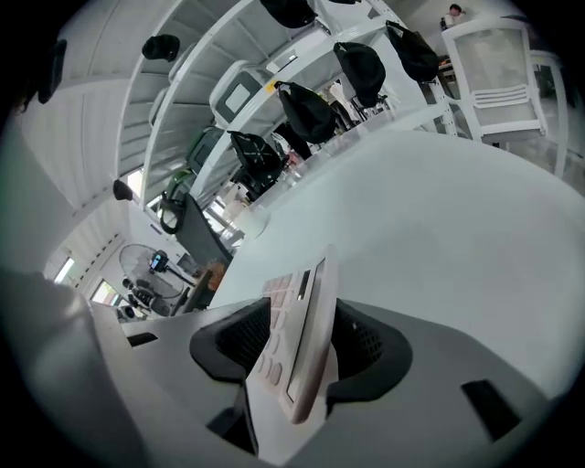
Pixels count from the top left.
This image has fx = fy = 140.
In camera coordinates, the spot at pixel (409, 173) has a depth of sixteen centimetres.
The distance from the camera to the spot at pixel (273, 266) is twenty-four centimetres.
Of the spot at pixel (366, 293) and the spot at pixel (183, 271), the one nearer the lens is the spot at pixel (366, 293).
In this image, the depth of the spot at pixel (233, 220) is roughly forty-one centimetres.
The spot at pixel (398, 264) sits ten centimetres from the camera.
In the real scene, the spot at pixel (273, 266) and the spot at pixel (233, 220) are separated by twenty-five centimetres, point to point.
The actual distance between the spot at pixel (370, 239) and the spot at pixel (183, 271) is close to four hundred fifty-five centimetres.
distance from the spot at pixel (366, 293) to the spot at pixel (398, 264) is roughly four centimetres
